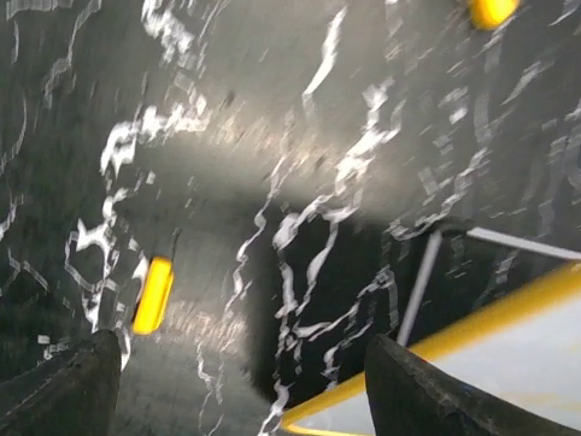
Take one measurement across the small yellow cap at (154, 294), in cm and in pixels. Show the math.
True size ~ 4.5 cm
Endpoints: (144, 334), (165, 258)
Size in pixels = sqrt((165 - 144)**2 + (334 - 258)**2) = 79 px
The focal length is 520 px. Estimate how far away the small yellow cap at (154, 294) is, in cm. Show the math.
Distance from the camera = focal length * true size / size in pixels = 520 * 4.5 / 79 = 29.6 cm
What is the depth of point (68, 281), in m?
0.29
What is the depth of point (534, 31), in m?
0.32
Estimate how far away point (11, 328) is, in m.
0.29
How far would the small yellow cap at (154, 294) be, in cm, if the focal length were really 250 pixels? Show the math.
Distance from the camera = focal length * true size / size in pixels = 250 * 4.5 / 79 = 14.2 cm
